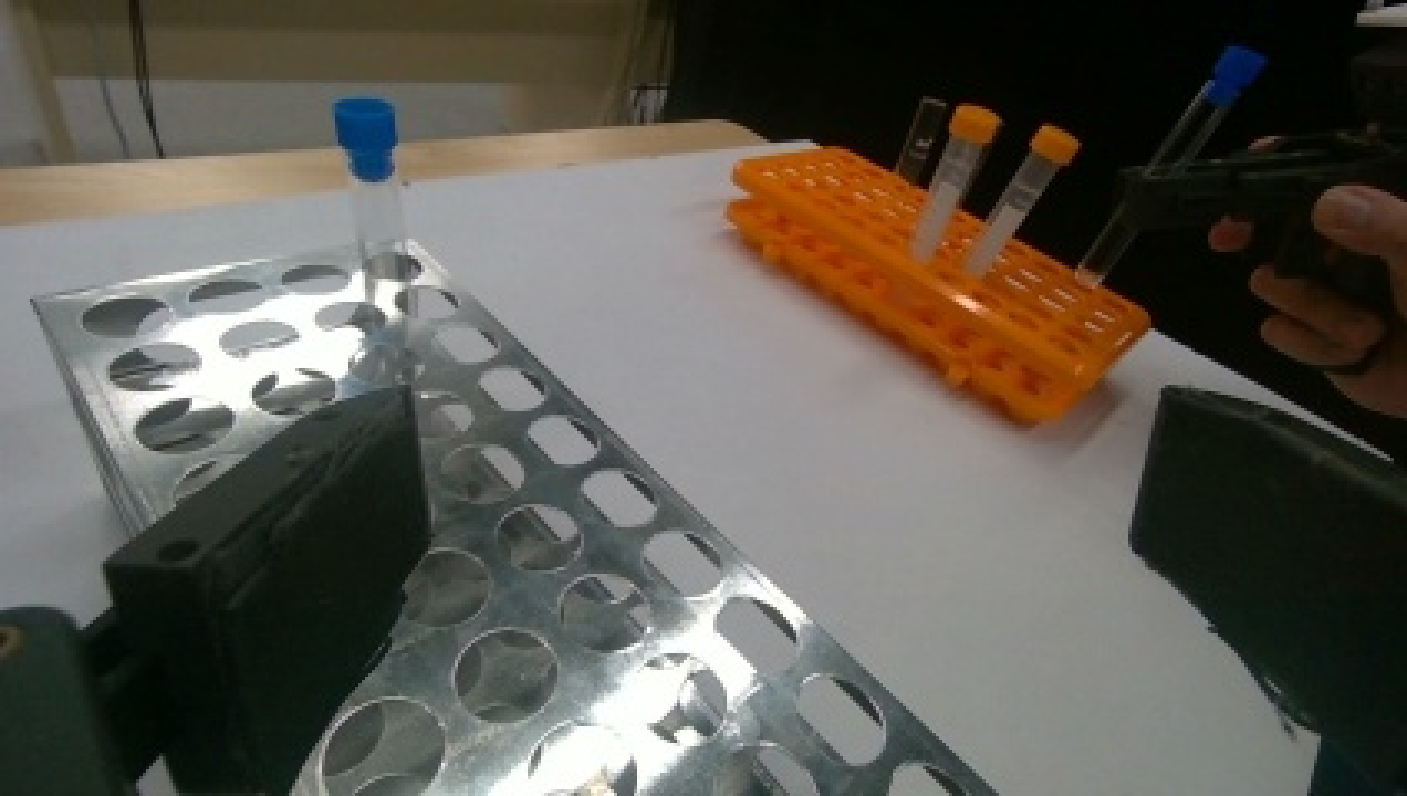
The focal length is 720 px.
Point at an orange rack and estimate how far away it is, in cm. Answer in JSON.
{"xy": [1023, 333], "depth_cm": 35.9}
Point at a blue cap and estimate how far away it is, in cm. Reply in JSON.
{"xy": [363, 114], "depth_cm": 19.4}
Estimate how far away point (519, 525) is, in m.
0.162
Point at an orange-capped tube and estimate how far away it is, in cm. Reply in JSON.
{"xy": [1053, 144], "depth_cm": 35.2}
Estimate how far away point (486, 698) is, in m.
0.130
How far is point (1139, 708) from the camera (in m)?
0.258
